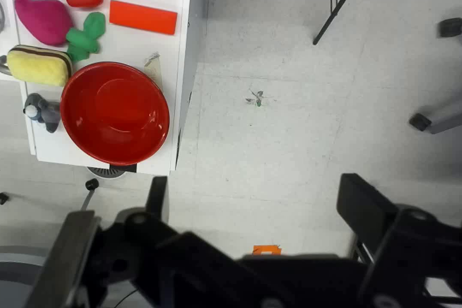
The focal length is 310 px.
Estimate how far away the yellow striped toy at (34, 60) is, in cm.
44.3
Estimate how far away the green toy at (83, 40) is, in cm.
46.8
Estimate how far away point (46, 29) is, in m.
0.415
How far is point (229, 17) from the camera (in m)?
1.171
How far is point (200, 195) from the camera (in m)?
1.568
